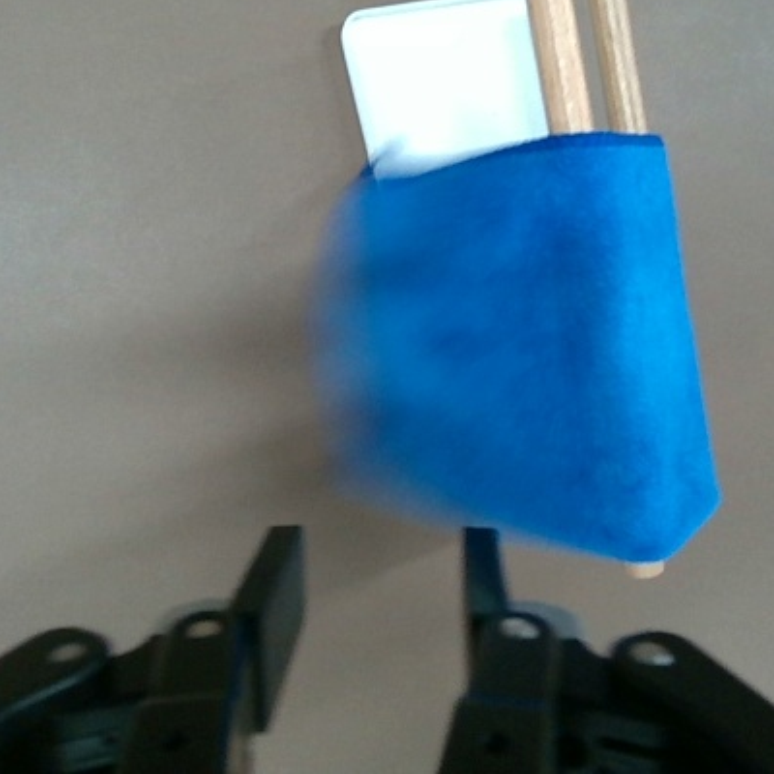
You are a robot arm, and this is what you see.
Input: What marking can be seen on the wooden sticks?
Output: The wooden sticks have a visible streaky grain running along them.
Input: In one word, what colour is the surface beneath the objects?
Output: Brown
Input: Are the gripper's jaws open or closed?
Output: The gripper's jaws are open, with a gap between them.
Input: Tell me if the tool tip is pointed at the towel located at <531, 337> with no more than 5 cm of miss. (Y/N)
Output: N
Input: how about the rods located at <546, 0>, up or down from the gripper axis in the gripper cam? Use a full sentence.
Output: As shown by the wrist cam, the gripper reaches the rods located at <546, 0> in aim by moving up.
Input: From the camera, how far is the point located at <442, 76>, in centimetres? Tell me briefly.
Output: The depth of the point located at <442, 76> is 36.4 cm.
